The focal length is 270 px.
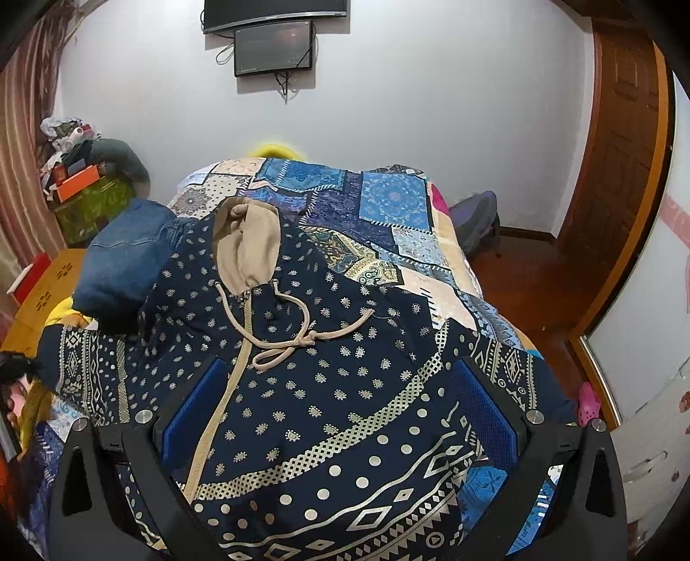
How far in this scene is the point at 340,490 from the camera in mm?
134

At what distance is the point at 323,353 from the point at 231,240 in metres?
0.26

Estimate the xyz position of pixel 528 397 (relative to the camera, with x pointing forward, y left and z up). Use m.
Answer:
(0.225, -0.219, -0.128)

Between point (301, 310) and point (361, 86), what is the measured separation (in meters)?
1.33

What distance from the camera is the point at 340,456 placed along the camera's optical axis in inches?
6.15

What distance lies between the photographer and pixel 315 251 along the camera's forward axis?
1.153 ft

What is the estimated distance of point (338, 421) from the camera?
7.35 inches

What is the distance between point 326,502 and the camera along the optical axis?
5.03 inches

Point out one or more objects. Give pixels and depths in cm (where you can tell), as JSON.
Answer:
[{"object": "wooden door", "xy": [621, 143]}, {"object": "patchwork bedspread", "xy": [388, 203], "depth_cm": 68.2}, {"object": "navy hoodie", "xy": [328, 389], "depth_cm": 22.1}]

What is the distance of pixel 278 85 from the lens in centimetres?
107.3

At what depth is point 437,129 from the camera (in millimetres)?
1241

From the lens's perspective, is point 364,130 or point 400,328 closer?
point 400,328

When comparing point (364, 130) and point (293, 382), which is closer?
point (293, 382)

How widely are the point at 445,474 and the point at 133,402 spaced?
35.1 cm

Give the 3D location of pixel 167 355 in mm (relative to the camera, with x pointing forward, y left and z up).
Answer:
(296, 227, -94)

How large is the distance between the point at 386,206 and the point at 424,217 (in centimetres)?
11.2

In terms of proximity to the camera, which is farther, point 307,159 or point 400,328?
point 307,159

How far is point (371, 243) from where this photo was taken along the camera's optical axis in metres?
0.51
